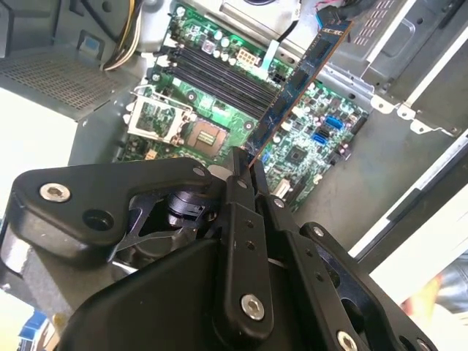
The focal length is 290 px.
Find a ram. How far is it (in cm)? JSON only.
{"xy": [301, 79], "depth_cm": 14.1}
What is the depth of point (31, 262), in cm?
6.6
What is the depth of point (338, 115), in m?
0.34
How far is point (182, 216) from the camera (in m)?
0.11
